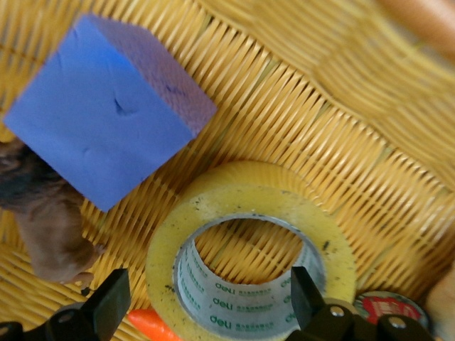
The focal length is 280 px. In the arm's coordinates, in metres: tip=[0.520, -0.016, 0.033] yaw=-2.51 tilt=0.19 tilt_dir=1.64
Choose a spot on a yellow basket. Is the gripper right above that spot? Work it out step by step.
Yellow basket: pixel (328, 92)
Going straight down, the gripper lands at: (217, 243)
Gap right in the image: about 0.064 m
Gap up in the image: about 0.102 m
Image right, in the arm's axes = (cos(yaw), sin(yaw)) = (cos(-2.51), sin(-2.51)) = (-0.807, -0.590)
Image up, in the arm's axes = (-sin(yaw), cos(yaw)) = (0.590, -0.807)
Move = gap right * image right + gap up * image up = 0.064 * (-0.807, -0.590) + 0.102 * (0.590, -0.807) = (0.009, -0.120) m
New position = tip + move = (0.520, -0.016) + (0.009, -0.120) = (0.529, -0.136) m
Distance to move = sqrt(0.009^2 + (-0.120)^2) = 0.120 m
Lined up (within 0.02 m)? 0.120 >= 0.02, so no
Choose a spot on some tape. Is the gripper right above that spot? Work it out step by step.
Tape: pixel (202, 307)
Going straight down, the gripper lands at: (217, 243)
Gap right in the image: about -0.006 m
Gap up in the image: about -0.025 m
Image right, in the arm's axes = (cos(yaw), sin(yaw)) = (cos(-2.51), sin(-2.51)) = (-0.807, -0.590)
Image up, in the arm's axes = (-sin(yaw), cos(yaw)) = (0.590, -0.807)
Move = gap right * image right + gap up * image up = -0.006 * (-0.807, -0.590) + (-0.025) * (0.590, -0.807) = (-0.010, 0.024) m
New position = tip + move = (0.520, -0.016) + (-0.010, 0.024) = (0.510, 0.008) m
Distance to move = sqrt((-0.010)^2 + 0.024^2) = 0.026 m
Lined up (within 0.02 m)? 0.026 >= 0.02, so no
